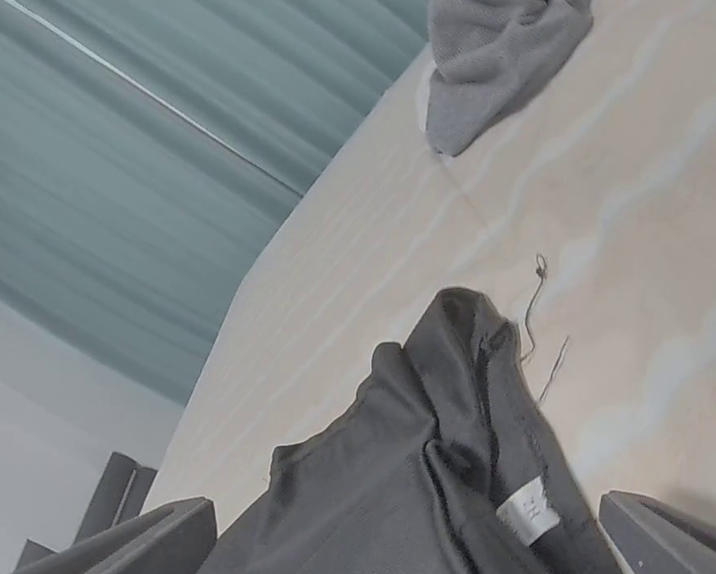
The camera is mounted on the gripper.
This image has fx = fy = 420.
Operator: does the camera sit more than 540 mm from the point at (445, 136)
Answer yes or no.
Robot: no
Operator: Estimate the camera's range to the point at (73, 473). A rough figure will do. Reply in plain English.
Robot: Along the camera's viewing axis, the point at (73, 473) is 1957 mm out.
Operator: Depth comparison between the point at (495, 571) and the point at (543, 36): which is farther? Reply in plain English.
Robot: Looking at the point at (495, 571) and the point at (543, 36), the one further back is the point at (543, 36).
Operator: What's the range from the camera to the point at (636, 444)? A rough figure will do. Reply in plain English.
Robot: The camera is separated from the point at (636, 444) by 105 mm.
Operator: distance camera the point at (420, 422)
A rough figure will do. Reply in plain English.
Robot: The point at (420, 422) sits 190 mm from the camera.
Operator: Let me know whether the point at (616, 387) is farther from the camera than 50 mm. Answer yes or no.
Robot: yes
